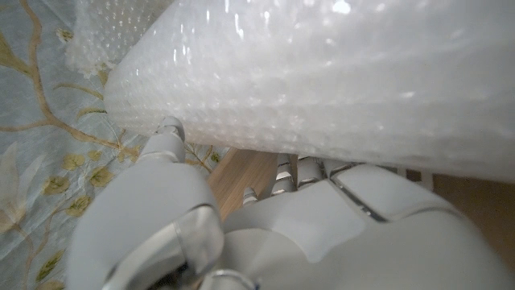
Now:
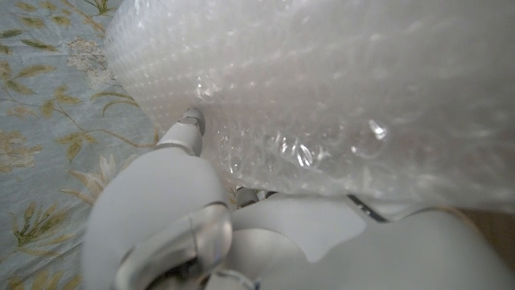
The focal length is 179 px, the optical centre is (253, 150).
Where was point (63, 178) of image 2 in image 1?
out of view
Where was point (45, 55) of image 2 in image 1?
out of view
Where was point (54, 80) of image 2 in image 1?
out of view
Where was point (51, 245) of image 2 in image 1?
out of view
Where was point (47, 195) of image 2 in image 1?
out of view
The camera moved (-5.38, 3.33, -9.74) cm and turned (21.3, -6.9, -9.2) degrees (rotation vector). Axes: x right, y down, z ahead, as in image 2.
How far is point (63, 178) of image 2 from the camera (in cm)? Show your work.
In image 1: out of view, so can't triangulate
Depth ≈ 30.8 cm
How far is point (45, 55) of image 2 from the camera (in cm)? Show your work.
In image 1: out of view, so can't triangulate
Depth ≈ 35.2 cm
